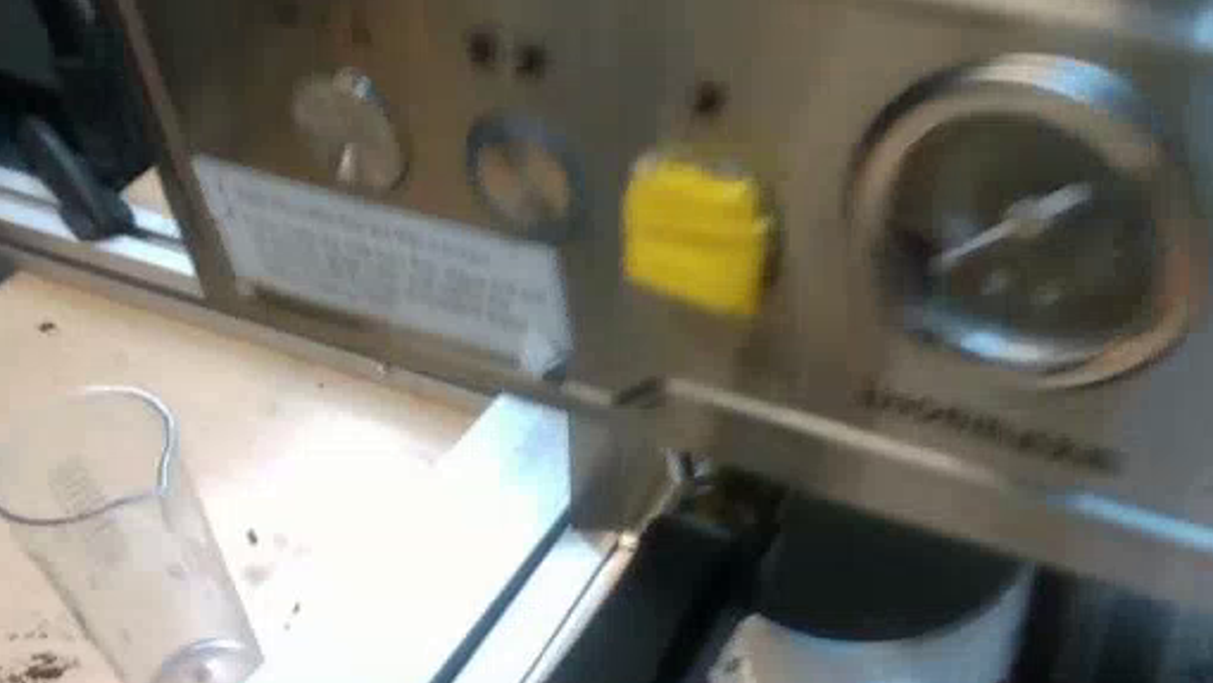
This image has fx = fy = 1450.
How long would a straight line from the yellow tag located at <695, 234> to the table located at <329, 496> be? -> 385 mm
Do you know how wide the yellow tag located at <695, 234> is? -> 23 mm
From this vantage point, how far off is the yellow tag located at <695, 234>? -> 201 mm
Which object, the mug located at <924, 674> or the pressure gauge located at <1031, 234>, has more distance to the camera? -> the mug
